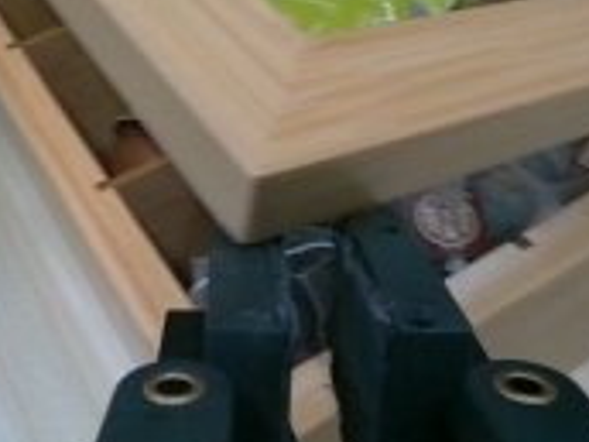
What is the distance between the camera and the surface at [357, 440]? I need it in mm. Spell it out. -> eighty-three millimetres
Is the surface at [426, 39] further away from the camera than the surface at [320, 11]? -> no
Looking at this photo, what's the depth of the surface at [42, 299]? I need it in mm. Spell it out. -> two hundred fifty millimetres
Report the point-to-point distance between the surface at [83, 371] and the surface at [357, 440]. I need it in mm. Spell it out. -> one hundred sixty-nine millimetres
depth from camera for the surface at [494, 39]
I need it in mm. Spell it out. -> one hundred twenty-six millimetres
